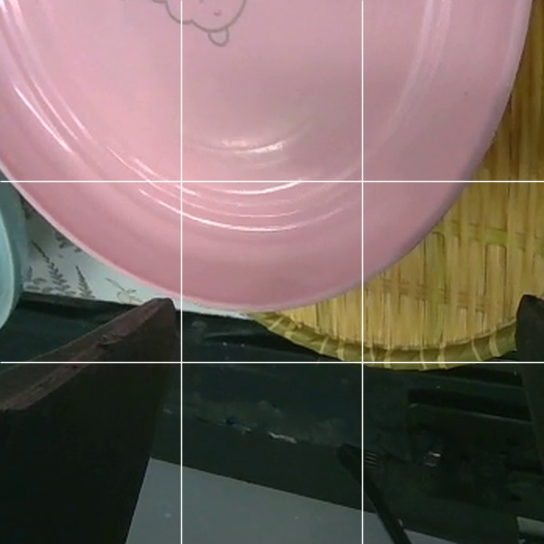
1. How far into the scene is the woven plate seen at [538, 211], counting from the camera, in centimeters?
Around 19.2 centimeters.
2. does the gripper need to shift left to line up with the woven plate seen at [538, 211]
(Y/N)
N
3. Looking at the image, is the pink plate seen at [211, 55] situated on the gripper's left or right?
Looks like left.
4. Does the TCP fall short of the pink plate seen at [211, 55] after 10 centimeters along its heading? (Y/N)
N
